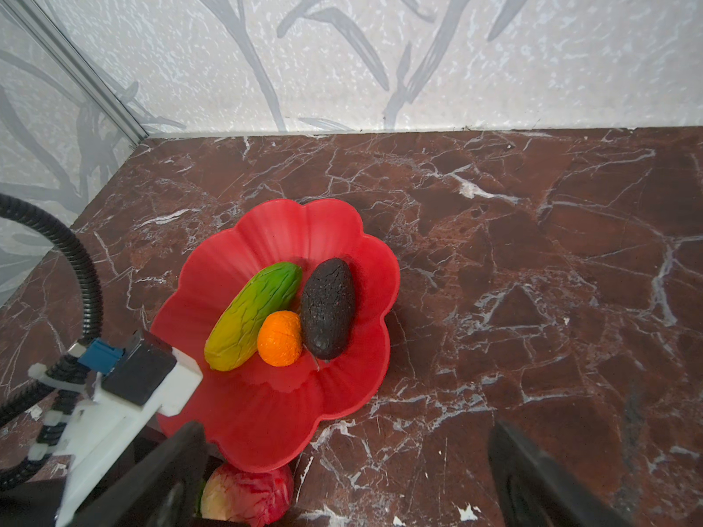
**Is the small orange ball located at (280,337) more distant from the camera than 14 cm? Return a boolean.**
true

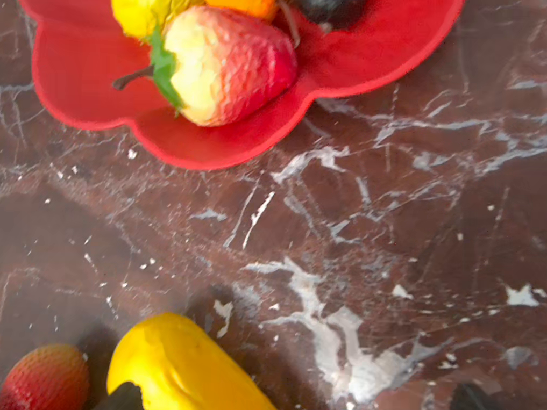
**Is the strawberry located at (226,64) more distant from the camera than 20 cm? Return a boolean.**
false

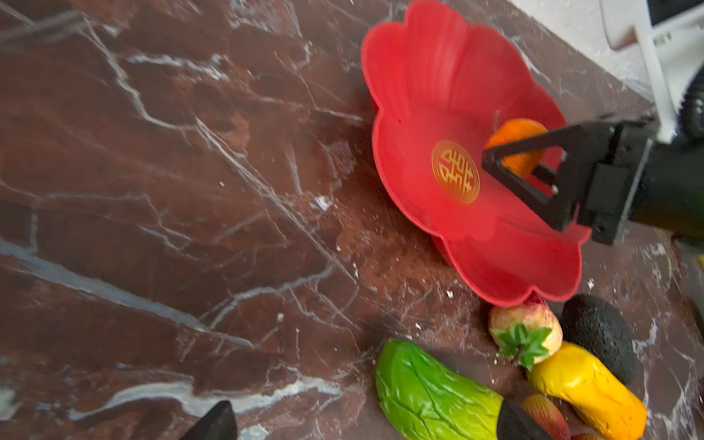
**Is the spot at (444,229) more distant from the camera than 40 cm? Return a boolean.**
false

